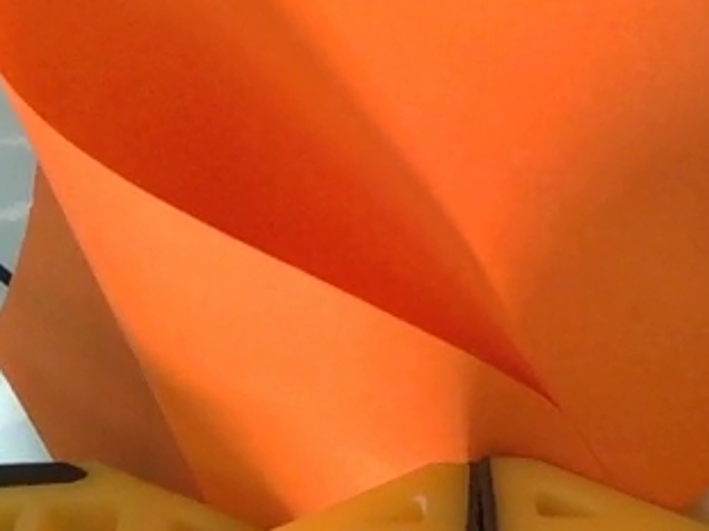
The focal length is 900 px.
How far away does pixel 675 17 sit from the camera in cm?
6.3

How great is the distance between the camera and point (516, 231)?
0.080 m

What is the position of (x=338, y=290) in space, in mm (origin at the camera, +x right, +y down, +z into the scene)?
(-1, 3, 98)

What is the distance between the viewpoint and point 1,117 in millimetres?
164

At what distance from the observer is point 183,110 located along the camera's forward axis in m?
0.101

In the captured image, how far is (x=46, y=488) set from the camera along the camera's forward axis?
137mm

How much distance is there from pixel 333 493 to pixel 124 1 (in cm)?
6.2

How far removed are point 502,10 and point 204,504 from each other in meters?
0.088

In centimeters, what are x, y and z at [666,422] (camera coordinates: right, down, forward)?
(2.7, 1.3, 7.6)

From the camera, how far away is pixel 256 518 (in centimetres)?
12.8

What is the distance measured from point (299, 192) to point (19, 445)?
0.131m

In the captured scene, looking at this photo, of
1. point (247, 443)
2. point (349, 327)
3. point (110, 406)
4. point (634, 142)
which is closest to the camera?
point (634, 142)

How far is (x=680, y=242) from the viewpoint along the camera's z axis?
0.227ft

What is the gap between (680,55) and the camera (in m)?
0.064

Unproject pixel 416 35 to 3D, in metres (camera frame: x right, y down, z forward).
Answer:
(0.006, -0.021, 0.080)

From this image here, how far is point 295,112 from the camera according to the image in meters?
0.093

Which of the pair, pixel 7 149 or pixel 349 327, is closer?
pixel 349 327

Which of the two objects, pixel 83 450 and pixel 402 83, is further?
pixel 83 450

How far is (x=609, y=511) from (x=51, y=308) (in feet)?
0.355

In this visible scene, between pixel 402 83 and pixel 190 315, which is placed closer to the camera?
pixel 402 83

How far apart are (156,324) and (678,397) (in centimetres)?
7.1

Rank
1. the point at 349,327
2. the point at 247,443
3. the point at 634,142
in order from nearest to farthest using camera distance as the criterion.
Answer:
the point at 634,142
the point at 349,327
the point at 247,443
